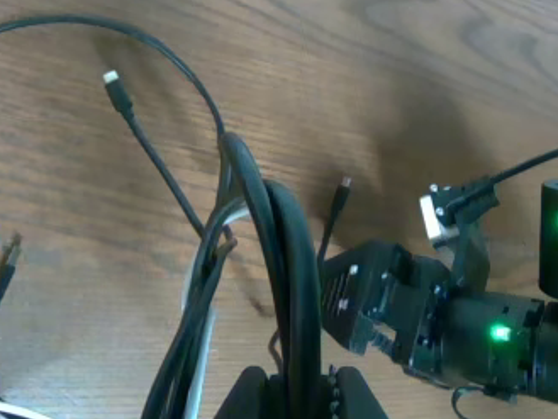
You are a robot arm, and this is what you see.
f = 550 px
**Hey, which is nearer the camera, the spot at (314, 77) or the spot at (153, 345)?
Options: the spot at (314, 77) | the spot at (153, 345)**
the spot at (153, 345)

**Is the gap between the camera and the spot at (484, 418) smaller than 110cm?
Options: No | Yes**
Yes

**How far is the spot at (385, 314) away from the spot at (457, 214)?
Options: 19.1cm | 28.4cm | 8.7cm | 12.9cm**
8.7cm

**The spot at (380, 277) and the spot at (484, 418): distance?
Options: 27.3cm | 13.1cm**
27.3cm

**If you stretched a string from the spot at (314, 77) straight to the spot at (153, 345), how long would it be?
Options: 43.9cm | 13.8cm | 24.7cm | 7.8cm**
24.7cm

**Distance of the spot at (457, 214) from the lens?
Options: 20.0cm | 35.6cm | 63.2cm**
35.6cm

